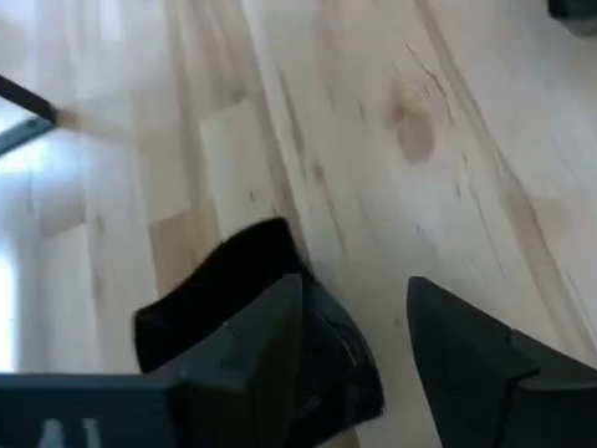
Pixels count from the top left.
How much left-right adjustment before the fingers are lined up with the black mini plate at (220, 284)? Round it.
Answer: 6 cm left
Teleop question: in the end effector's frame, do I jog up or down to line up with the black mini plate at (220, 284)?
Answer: down
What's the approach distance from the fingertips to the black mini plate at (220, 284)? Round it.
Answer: roughly 7 cm
